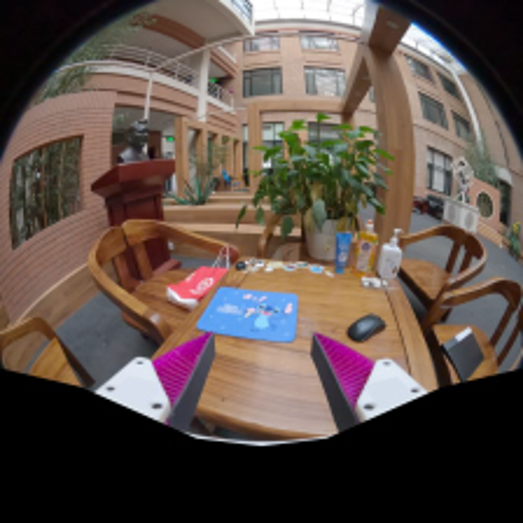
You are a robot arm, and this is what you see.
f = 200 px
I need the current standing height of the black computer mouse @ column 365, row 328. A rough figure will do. I'd say 3 cm.
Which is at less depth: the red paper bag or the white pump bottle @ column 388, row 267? Closer: the white pump bottle
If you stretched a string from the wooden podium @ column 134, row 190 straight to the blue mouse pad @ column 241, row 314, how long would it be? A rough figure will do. About 139 cm.
